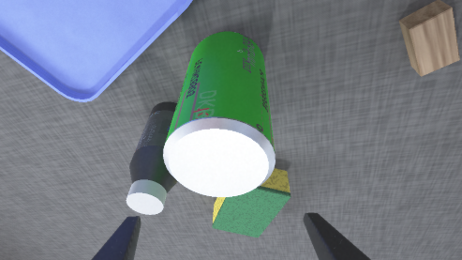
range to the block at pixel (430, 38) from gripper tips (cm):
20.0
vertical aim offset for the can, gripper frame (cm; count down as positive):
-3.2
hand-cam up/down offset from the gripper's centerline to the surface at (459, 39) (cm; positive means down):
-5.6
fingertip plane to the bottle (cm):
9.6
forward reach from fingertips to the sponge at pixel (252, 206) (cm):
15.5
